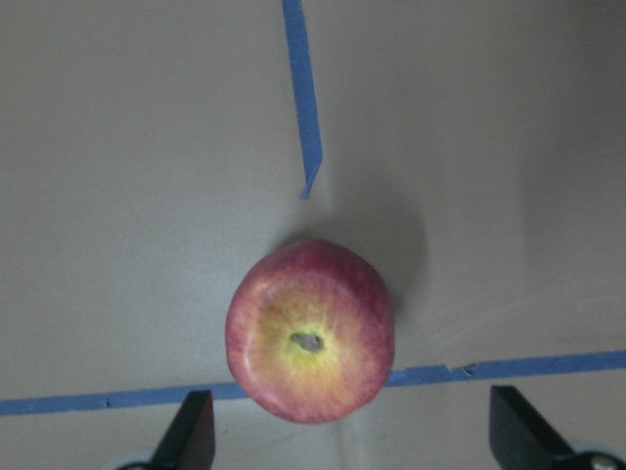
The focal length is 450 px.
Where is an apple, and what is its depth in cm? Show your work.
Pixel: (309, 320)
Edge pixels: (225, 331), (393, 331)
Span in the image = 393 - 225 = 168 px
Physical span ~ 6.6 cm
Depth = focal length * physical span / span in the image = 450 * 6.6 / 168 = 17.7 cm
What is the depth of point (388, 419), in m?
0.242
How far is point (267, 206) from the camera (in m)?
0.229
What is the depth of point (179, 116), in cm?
22.6
